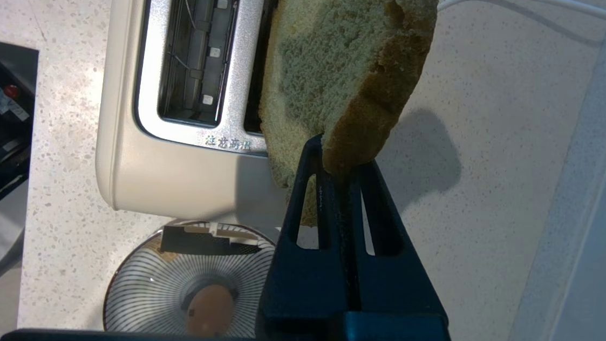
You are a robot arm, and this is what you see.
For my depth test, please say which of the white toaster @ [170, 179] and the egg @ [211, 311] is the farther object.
the egg
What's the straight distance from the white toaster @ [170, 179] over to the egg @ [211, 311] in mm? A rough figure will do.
211 mm
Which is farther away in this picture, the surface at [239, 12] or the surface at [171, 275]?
the surface at [171, 275]
